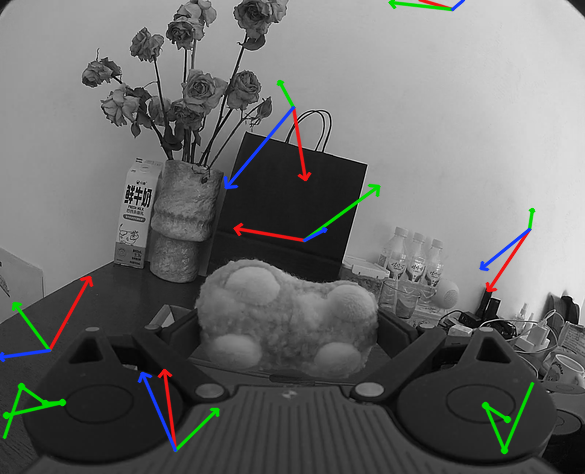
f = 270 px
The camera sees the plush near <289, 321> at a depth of 11.5 centimetres.
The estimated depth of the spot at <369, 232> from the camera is 64.8 centimetres.
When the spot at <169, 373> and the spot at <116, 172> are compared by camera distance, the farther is the spot at <116, 172>.
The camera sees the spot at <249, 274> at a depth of 11.9 centimetres.
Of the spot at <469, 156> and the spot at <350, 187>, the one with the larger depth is the spot at <469, 156>.
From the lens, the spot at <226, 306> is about 11.4 centimetres away.
